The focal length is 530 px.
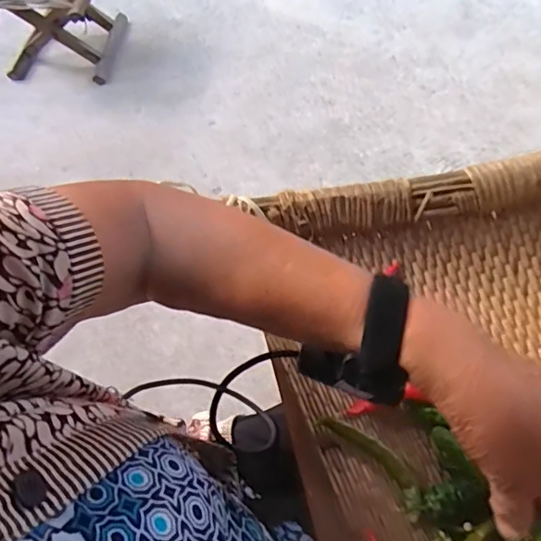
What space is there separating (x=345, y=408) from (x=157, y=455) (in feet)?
0.597

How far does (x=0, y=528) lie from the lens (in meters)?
0.193

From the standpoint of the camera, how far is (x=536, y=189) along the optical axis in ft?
1.501

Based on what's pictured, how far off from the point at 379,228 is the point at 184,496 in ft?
0.943

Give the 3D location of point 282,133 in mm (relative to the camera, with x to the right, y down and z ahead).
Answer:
(25, -304, 1163)

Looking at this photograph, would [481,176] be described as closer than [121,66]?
Yes

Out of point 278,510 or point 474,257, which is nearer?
point 278,510

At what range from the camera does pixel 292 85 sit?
1.283 m

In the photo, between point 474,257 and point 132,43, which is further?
point 132,43

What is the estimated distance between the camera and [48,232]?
0.829ft

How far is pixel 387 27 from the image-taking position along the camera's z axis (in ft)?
4.701

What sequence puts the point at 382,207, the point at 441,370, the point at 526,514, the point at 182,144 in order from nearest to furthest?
the point at 441,370
the point at 526,514
the point at 382,207
the point at 182,144

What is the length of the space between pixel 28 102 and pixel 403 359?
1149 millimetres

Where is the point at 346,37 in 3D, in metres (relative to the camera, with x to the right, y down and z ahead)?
(0.202, -0.617, 1.382)

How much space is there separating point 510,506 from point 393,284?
0.460 feet

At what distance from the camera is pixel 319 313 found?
30.5cm

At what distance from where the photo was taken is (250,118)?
46.98 inches

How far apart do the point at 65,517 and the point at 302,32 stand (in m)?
1.369

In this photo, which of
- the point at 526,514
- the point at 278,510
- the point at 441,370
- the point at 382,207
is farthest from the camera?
the point at 382,207

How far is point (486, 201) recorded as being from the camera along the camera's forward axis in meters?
0.466

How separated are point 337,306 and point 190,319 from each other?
2.135 ft

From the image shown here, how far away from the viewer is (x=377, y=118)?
1.243m

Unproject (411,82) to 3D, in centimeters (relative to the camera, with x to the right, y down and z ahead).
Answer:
(34.8, -46.6, 131.8)
